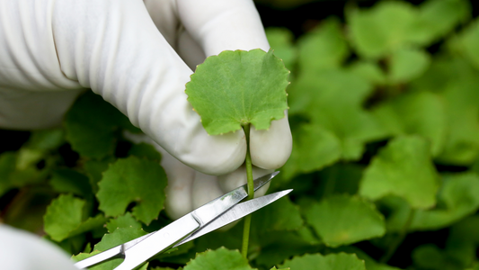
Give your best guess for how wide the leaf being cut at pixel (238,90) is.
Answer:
1.3 inches wide.
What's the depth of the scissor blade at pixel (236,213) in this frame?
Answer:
Maybe 7.6 inches.
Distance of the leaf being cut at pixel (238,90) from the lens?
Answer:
Roughly 7.5 inches.
